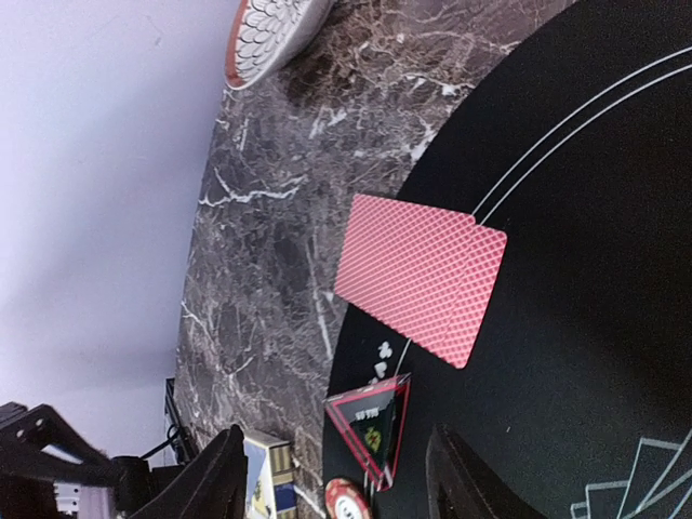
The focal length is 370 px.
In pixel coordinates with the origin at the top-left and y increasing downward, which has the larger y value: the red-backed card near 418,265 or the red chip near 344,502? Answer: the red chip
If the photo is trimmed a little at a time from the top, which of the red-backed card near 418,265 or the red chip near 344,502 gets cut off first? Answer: the red-backed card
